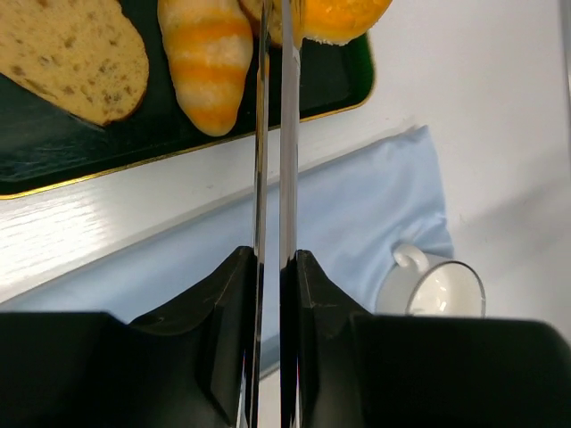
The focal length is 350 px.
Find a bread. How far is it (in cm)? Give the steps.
Location: (207, 33)
Edges: (169, 68), (248, 68)
Size in pixels = 248 - 169 = 79 px
Real size ≈ 5.4 cm
Distance from the camera = focal length · real size / size in pixels = 350 · 5.4 / 79 = 23.9 cm
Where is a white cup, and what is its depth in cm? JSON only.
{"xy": [411, 292], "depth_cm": 31.4}
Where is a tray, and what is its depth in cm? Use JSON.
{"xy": [50, 151], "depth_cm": 22.6}
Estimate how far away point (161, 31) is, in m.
0.25
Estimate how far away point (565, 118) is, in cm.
48.0
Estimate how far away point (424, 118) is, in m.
0.37
